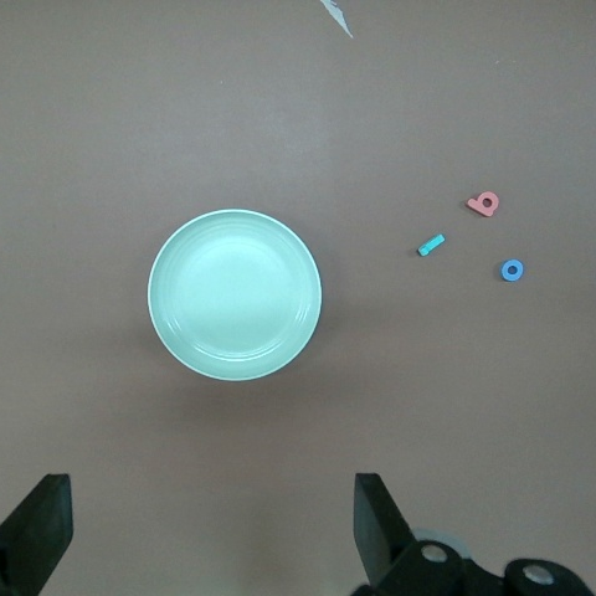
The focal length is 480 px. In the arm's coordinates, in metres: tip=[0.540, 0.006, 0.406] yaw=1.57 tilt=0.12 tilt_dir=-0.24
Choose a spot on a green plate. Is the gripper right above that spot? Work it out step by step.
Green plate: pixel (234, 291)
Going straight down, the gripper lands at: (245, 285)
Gap right in the image ≈ -0.014 m
Gap up in the image ≈ -0.007 m
Image right, in the arm's axes = (cos(yaw), sin(yaw)) = (cos(1.57), sin(1.57)) = (0.001, 1.000)
Image up, in the arm's axes = (-sin(yaw), cos(yaw)) = (-1.000, 0.001)
Move = gap right × image right + gap up × image up = -0.014 × (0.001, 1.000) + (-0.007) × (-1.000, 0.001) = (0.007, -0.014) m
New position = tip + move = (0.540, 0.006) + (0.007, -0.014) = (0.547, -0.008) m
Distance to move = √(0.007² + (-0.014)²) = 0.016 m
Lined up (within 0.02 m)? 0.016 < 0.02, so yes
